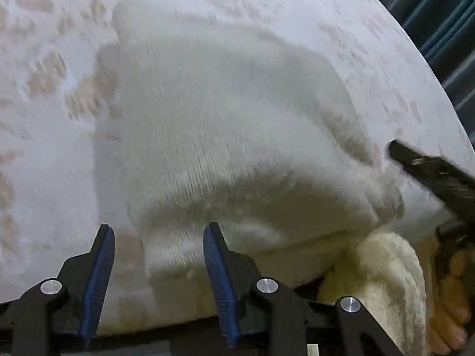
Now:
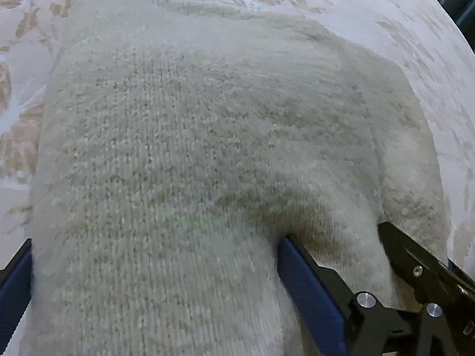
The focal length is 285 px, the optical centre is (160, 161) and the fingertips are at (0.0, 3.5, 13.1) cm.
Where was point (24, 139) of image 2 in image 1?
[83, 96]
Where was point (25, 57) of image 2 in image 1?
[71, 47]
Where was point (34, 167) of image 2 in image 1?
[94, 112]
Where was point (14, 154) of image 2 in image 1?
[77, 105]
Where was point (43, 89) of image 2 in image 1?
[92, 67]
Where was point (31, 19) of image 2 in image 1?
[68, 21]
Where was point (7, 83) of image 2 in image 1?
[61, 63]
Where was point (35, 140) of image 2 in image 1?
[92, 98]
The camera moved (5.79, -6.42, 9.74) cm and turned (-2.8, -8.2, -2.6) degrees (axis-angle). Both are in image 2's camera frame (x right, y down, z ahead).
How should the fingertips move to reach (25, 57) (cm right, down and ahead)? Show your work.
Match in image 1: (71, 47)
Lens distortion: too large to triangulate
Estimated depth ≈ 20.5 cm
Right of the camera ≈ -11.2 cm
Down from the camera ≈ -8.6 cm
Offset = (right, down, depth) - fingertips = (-11.2, -8.6, 20.5) - (0.0, 3.5, 13.1) = (-11.2, -12.1, 7.4) cm
Would closing now pinch that exact spot? no
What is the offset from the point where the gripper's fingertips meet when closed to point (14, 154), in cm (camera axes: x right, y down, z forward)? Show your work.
Match in image 1: (77, 105)
Lens distortion: too large to triangulate
Estimated depth ≈ 17.1 cm
Right of the camera ≈ -9.7 cm
Down from the camera ≈ -0.5 cm
Offset = (right, down, depth) - fingertips = (-9.7, -0.5, 17.1) - (0.0, 3.5, 13.1) = (-9.7, -4.0, 4.0) cm
Would closing now pinch that exact spot? no
